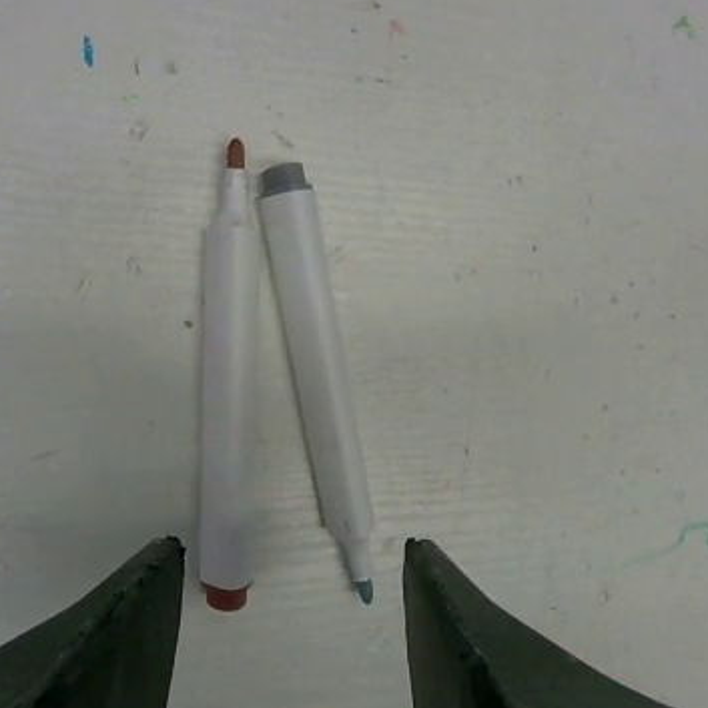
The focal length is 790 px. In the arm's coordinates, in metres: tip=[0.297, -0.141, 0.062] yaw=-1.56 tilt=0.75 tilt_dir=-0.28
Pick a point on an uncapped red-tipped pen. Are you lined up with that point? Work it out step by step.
Uncapped red-tipped pen: pixel (227, 398)
Going straight down, the gripper lands at: (258, 494)
Offset right in the image: about -0.008 m
Offset up in the image: about 0.024 m
Image right, in the arm's axes = (cos(yaw), sin(yaw)) = (cos(-1.56), sin(-1.56)) = (0.011, -1.000)
Image up, in the arm's axes = (-sin(yaw), cos(yaw)) = (1.000, 0.011)
Move = offset right * image right + offset up * image up = -0.008 * (0.011, -1.000) + 0.024 * (1.000, 0.011) = (0.024, 0.008) m
Target = tip + move = (0.297, -0.141) + (0.024, 0.008) = (0.321, -0.133) m
Distance to move = sqrt(0.024^2 + 0.008^2) = 0.025 m
Lined up (within 0.02 m)? 0.025 >= 0.02, so no
